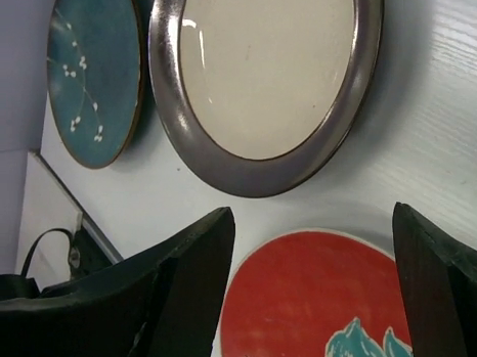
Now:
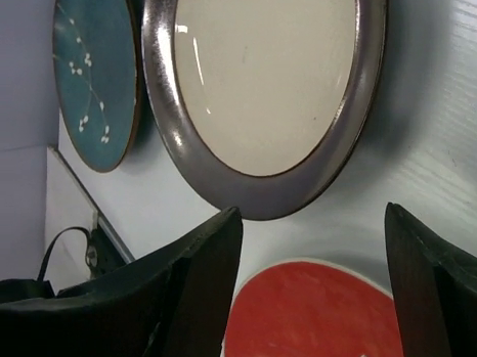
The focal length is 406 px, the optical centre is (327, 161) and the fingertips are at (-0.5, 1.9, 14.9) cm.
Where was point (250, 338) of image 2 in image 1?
[246, 315]
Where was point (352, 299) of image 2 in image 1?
[348, 264]
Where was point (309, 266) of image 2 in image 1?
[307, 236]
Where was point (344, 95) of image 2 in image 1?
[341, 87]
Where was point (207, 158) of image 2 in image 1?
[208, 145]
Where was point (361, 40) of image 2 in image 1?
[359, 41]
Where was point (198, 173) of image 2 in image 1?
[199, 159]
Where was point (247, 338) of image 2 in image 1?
[243, 315]
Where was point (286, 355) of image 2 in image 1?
[281, 328]
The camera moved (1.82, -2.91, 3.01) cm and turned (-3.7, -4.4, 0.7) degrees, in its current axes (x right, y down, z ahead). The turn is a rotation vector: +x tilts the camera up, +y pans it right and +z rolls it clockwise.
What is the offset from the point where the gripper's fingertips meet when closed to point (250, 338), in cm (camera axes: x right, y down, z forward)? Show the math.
Match in image 1: (246, 315)
Lens distortion: small
Without the rotation = (246, 315) rotated by (3.7, 4.4, -0.7) degrees = (281, 285)
Disparity in y = 285 - 338 = -53 px
Pixels from centre = 285 - 161 = 124 px
Depth = (focal length * move down - pixels from centre * move ahead) / disparity = (406 * (-2.91) - 124 * 3.01) / (-53) = (-1181.46 - 373.24) / (-53) = -1554.7 / (-53) = 29.3 cm
Right of the camera = (x - centre x) * depth / focal length = (250 - 327) * 29.3 / 406 = -5.6 cm
Down from the camera = (y - centre y) * depth / focal length = (338 - 161) * 29.3 / 406 = 12.8 cm
From the fingertips = (right, down, depth) - fingertips = (-5.6, 12.8, 29.3) - (-0.5, 1.9, 14.9) = (-5.1, 10.9, 14.4) cm
Would closing now pinch that exact spot? no
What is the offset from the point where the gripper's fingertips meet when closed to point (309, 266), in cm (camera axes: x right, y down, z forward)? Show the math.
Match in image 1: (307, 236)
Lens distortion: small
Without the rotation = (307, 236) rotated by (3.7, 4.4, -0.7) degrees = (339, 209)
Disparity in y = 209 - 266 = -57 px
Pixels from centre = 209 - 161 = 48 px
Depth = (focal length * move down - pixels from centre * move ahead) / disparity = (406 * (-2.91) - 48 * 3.01) / (-57) = (-1181.46 - 144.48) / (-57) = -1325.94 / (-57) = 23.3 cm
Right of the camera = (x - centre x) * depth / focal length = (309 - 327) * 23.3 / 406 = -1.0 cm
Down from the camera = (y - centre y) * depth / focal length = (266 - 161) * 23.3 / 406 = 6.0 cm
From the fingertips = (right, down, depth) - fingertips = (-1.0, 6.0, 23.3) - (-0.5, 1.9, 14.9) = (-0.5, 4.1, 8.4) cm
Would closing now pinch that exact spot? no
